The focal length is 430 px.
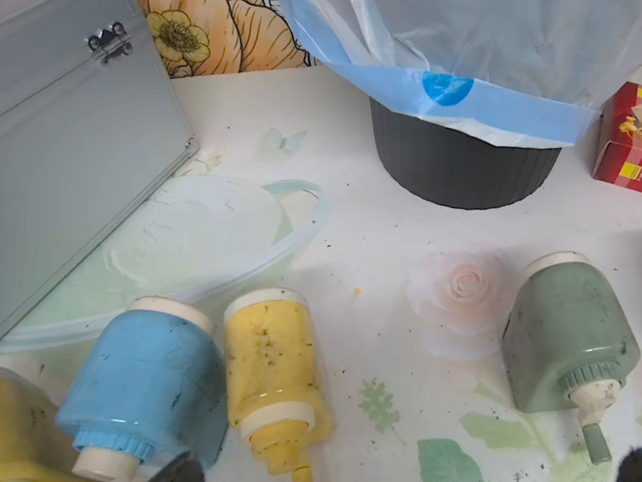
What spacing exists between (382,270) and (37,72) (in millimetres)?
259

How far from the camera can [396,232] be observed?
0.370m

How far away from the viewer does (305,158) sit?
1.453 feet

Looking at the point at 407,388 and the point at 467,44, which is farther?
the point at 407,388

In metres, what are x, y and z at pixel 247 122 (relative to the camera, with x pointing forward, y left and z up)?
(0.487, 0.072, 0.118)

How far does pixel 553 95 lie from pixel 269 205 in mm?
256

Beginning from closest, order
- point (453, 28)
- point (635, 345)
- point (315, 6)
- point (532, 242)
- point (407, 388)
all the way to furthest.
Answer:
point (635, 345) → point (453, 28) → point (407, 388) → point (315, 6) → point (532, 242)

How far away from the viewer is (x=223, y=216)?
1.342 ft

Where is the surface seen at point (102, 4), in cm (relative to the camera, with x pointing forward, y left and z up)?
(34.3, 14.7, 15.6)

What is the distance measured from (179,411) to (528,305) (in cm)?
19.5

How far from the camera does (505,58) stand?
0.239 meters

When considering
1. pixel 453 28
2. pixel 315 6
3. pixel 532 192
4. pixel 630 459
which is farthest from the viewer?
pixel 532 192

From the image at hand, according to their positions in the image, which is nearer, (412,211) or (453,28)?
(453,28)

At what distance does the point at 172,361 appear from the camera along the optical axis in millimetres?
243

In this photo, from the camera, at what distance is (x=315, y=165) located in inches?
17.09

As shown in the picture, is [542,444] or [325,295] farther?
[325,295]

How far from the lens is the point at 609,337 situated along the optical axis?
0.647 feet

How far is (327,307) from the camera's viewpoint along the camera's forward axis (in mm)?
338

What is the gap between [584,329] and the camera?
203 millimetres

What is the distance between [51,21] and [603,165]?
17.28 inches

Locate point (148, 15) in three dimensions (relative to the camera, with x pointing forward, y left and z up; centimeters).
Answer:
(51.3, 17.7, 22.7)

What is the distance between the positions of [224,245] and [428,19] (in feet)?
0.779

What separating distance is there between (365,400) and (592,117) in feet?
0.890
